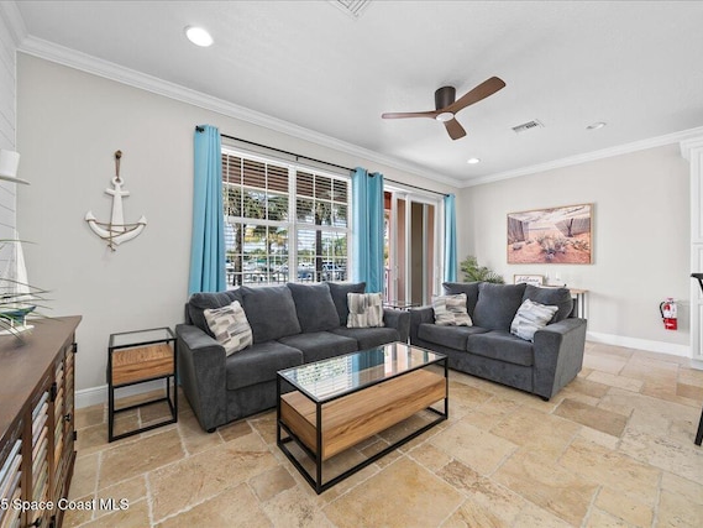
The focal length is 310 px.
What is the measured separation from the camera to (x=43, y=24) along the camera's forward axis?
2.15m

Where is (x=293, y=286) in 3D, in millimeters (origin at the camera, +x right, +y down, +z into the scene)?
(-618, 239, 3331)

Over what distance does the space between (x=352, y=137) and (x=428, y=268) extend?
2.76 m

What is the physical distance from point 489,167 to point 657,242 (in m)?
2.45

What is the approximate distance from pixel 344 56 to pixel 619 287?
4.63 metres

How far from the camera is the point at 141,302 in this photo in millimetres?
2728

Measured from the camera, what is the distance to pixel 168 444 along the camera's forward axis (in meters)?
2.01

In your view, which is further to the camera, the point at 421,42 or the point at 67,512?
the point at 421,42

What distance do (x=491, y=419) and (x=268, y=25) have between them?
3.21 metres

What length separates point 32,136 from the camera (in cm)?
232

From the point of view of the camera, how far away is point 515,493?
1.57 metres

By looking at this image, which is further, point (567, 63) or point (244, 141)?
point (244, 141)

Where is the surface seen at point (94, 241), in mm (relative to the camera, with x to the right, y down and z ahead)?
(-2073, -179, 2542)

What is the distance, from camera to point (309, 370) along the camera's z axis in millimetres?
2113

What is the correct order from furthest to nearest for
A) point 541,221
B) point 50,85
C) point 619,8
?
point 541,221 > point 50,85 > point 619,8

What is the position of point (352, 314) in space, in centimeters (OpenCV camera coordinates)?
(2, 56, 340)

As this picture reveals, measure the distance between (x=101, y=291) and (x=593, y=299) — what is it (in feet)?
19.3

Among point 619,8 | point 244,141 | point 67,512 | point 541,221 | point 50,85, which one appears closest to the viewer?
point 67,512

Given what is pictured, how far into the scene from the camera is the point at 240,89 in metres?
2.89

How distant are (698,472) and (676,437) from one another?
1.36ft

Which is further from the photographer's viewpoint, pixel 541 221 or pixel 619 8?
pixel 541 221

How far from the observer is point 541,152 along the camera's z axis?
175 inches

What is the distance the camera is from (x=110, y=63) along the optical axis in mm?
2538
